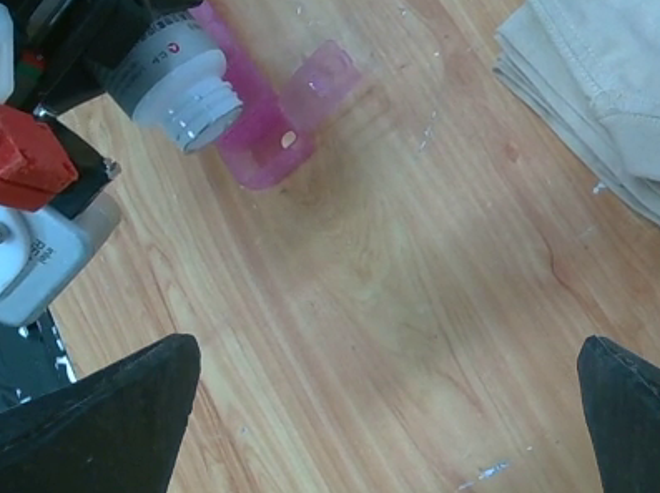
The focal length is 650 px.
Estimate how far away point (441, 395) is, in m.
0.296
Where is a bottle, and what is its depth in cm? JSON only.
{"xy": [170, 83], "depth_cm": 26.7}
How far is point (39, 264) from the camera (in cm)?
16.8
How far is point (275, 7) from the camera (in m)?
0.347
